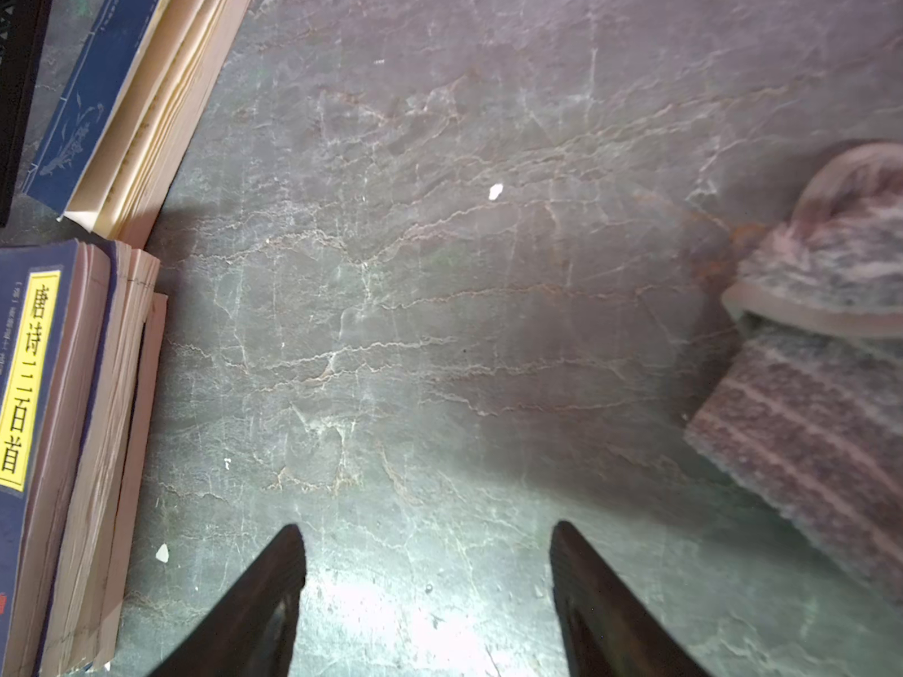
To center on the grey striped cloth @ (858, 363), the arm must translate right.
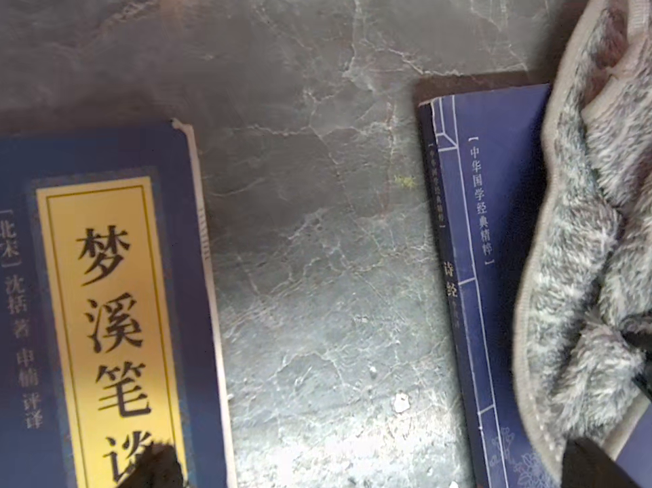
To center on the cloth @ (637, 223), the arm must translate right.
